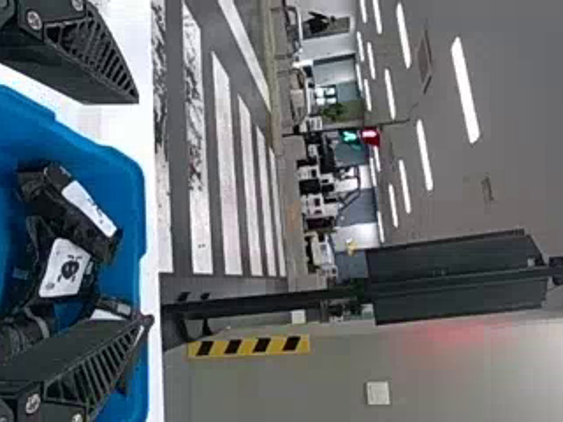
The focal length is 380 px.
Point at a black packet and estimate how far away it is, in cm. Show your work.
Location: (57, 197)
Edge pixels: (27, 169), (113, 255)
Size in pixels = √((113 − 27)² + (255 − 169)²) = 122 px
Real size ≈ 12.1 cm
Depth = focal length × real size / size in pixels = 380 × 12.1 / 122 = 37.7 cm
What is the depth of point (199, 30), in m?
3.54
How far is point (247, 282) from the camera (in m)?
4.13
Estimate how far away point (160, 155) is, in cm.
245.2
